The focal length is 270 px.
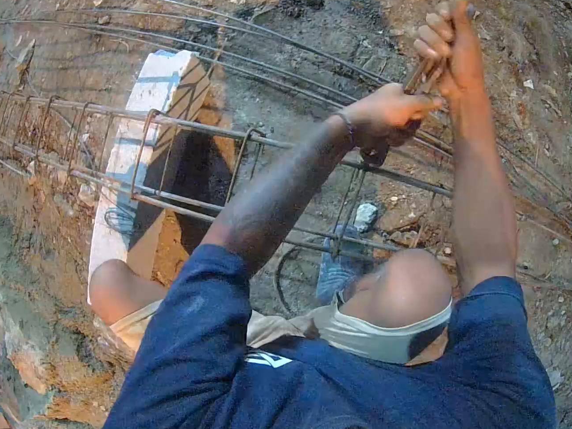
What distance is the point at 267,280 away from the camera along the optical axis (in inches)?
25.51

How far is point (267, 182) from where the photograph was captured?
279 mm

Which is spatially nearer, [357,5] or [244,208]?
[244,208]

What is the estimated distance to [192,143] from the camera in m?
0.655

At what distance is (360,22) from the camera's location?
60.2cm

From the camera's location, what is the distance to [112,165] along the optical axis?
1.490ft

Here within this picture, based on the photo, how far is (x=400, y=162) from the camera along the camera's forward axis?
0.640 metres

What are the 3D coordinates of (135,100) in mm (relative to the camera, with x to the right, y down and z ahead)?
(-301, -215, 442)

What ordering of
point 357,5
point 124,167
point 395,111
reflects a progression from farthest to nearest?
point 357,5
point 124,167
point 395,111

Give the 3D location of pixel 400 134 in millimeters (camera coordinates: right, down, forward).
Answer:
(141, -97, 305)

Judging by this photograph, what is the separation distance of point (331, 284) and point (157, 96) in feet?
1.754

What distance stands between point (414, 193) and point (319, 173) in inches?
16.74

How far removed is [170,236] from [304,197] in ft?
1.691

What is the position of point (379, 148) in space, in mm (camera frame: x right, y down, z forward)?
(116, -80, 317)

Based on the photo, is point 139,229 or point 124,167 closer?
point 124,167

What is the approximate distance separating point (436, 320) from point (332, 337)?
0.154 metres

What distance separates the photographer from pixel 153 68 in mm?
433

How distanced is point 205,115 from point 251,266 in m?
0.501

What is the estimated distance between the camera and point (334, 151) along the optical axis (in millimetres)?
295

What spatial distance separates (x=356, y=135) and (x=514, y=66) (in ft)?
2.691

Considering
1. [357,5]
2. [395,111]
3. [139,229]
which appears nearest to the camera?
[395,111]

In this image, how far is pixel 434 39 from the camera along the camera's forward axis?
8.35 inches
